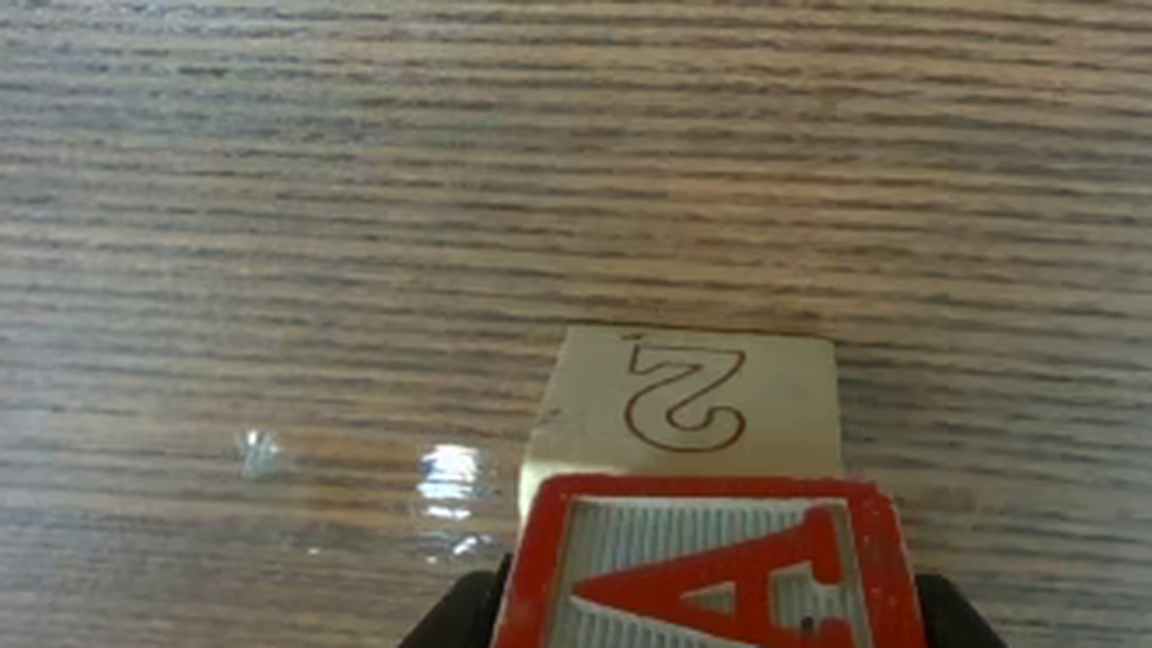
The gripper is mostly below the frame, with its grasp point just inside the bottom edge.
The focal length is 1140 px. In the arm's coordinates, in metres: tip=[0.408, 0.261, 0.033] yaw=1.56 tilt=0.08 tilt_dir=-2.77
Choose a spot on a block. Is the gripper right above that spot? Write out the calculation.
Block: pixel (705, 639)
Going straight down, the gripper lands at: (725, 385)
Gap right in the picture ≈ 0.001 m
Gap up in the picture ≈ 0.012 m (measured in the arm's xy plane; from this camera angle, the point appears below the landing spot)
Picture right, in the arm's axes = (cos(yaw), sin(yaw)) = (cos(1.56), sin(1.56)) = (0.011, 1.000)
Picture up, in the arm's axes = (-sin(yaw), cos(yaw)) = (-1.000, 0.011)
Move = gap right * picture right + gap up * picture up = 0.001 * (0.011, 1.000) + 0.012 * (-1.000, 0.011) = (-0.012, 0.001) m
Target = tip + move = (0.408, 0.261) + (-0.012, 0.001) = (0.396, 0.262) m
Distance to move = sqrt((-0.012)^2 + 0.001^2) = 0.012 m
Lined up (within 0.02 m)? 0.012 < 0.02, so yes
